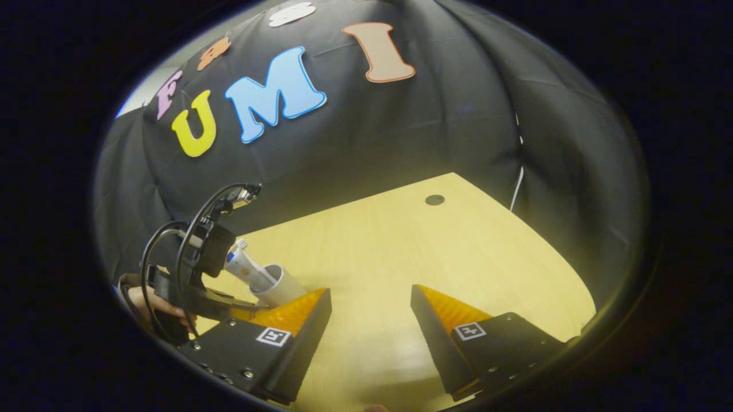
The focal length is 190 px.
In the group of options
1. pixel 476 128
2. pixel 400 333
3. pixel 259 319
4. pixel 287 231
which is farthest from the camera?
pixel 287 231

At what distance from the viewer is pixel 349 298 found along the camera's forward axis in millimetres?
290

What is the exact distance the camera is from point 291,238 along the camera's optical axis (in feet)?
1.79

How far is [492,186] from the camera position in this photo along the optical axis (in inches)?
21.64

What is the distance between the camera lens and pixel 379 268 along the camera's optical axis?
33.7 cm

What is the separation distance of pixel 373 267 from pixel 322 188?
375mm

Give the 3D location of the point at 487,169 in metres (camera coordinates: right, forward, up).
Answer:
(0.410, 0.518, 0.165)

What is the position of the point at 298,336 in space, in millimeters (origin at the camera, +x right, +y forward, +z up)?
(-37, 73, -77)

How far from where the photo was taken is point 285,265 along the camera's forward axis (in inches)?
16.93

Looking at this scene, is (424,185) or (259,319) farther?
(424,185)

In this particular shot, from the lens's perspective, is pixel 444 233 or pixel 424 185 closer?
pixel 444 233

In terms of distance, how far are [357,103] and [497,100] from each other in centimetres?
45.9

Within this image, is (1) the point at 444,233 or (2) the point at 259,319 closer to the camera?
(2) the point at 259,319

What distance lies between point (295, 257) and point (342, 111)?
1.571ft

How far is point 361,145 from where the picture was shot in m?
0.52

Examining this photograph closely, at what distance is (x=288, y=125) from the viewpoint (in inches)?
18.98

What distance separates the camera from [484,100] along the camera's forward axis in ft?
1.26

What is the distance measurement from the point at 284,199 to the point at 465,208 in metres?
0.59

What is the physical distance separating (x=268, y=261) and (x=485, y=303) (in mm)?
531

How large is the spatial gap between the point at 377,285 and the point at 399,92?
55.5cm

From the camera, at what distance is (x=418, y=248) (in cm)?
35.2

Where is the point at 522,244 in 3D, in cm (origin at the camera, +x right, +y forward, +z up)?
(29.7, 25.3, -7.0)

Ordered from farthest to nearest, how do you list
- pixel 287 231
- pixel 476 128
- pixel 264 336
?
pixel 287 231
pixel 476 128
pixel 264 336
